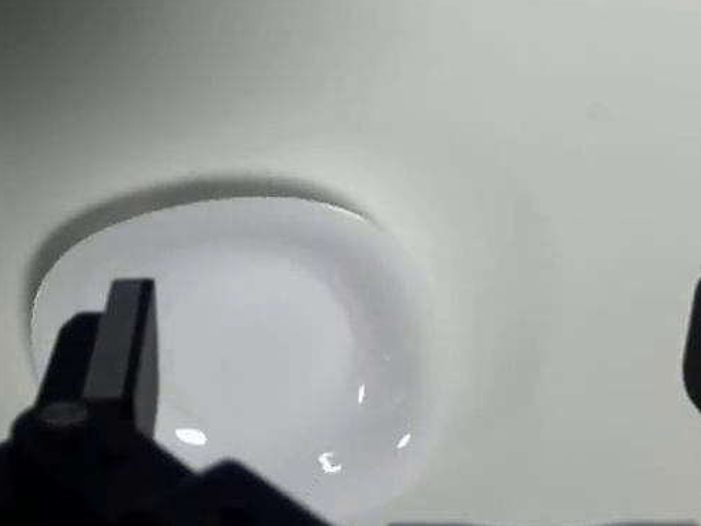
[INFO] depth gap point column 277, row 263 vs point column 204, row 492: 41.3 cm
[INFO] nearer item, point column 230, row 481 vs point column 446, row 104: Point column 230, row 481
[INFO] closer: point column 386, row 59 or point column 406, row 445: Point column 386, row 59
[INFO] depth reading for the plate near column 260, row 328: 53.0 cm
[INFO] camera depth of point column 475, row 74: 47.2 cm
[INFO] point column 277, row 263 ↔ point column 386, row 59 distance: 12.0 cm
